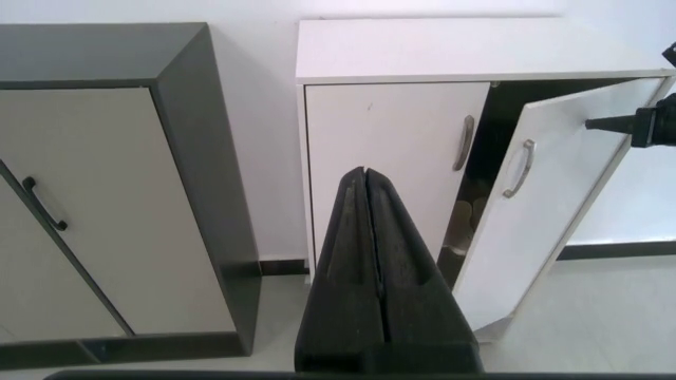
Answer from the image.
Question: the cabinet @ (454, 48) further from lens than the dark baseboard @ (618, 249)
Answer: No.

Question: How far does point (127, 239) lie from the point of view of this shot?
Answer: Roughly 57.6 cm.

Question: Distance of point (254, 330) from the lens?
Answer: Roughly 90.8 cm.

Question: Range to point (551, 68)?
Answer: Roughly 45.0 cm.

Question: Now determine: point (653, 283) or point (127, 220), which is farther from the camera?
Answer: Point (653, 283).

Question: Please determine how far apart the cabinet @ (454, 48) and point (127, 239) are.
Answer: Roughly 60.6 cm.

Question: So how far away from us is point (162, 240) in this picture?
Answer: Roughly 58.3 cm.

